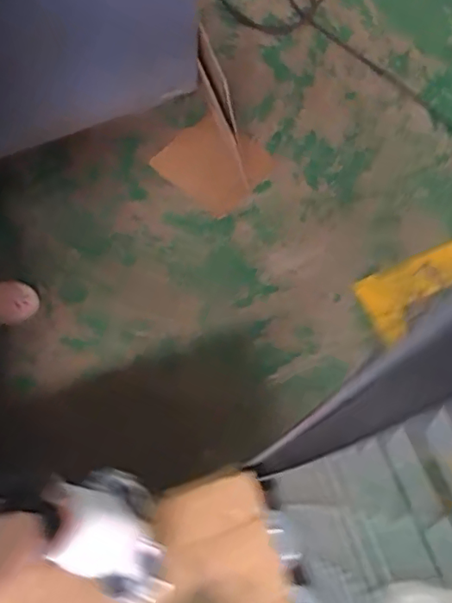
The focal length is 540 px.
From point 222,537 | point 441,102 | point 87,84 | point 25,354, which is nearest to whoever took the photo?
point 222,537

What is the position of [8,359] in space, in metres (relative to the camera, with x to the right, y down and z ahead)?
(-0.459, 0.110, 1.173)

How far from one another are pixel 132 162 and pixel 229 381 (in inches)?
23.50

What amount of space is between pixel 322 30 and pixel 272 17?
6.45 inches

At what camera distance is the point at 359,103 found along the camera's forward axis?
1.518 meters

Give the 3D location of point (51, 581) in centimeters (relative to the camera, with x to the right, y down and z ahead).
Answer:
(-23.1, 35.7, 78.6)

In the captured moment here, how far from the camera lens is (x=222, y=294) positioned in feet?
4.260

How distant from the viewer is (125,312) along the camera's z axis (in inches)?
50.37

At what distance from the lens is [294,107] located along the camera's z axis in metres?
1.491

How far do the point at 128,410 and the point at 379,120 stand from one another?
1025mm

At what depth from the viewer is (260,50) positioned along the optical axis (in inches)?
59.19

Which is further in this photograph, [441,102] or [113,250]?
[441,102]

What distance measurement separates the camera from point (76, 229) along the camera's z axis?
1.300 metres

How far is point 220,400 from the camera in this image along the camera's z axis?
123.3cm

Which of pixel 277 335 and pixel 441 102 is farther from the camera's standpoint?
pixel 441 102

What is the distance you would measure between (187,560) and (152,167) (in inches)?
35.52

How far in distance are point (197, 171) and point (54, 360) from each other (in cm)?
56.9

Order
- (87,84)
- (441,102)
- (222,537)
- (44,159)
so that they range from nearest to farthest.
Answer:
(222,537) < (87,84) < (44,159) < (441,102)

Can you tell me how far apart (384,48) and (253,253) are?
80.3 centimetres

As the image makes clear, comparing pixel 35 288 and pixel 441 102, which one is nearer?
pixel 35 288

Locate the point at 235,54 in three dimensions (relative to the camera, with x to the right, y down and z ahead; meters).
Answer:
(0.028, -0.743, 1.524)

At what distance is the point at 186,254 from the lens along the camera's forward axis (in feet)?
4.336

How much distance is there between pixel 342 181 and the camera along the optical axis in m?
1.395
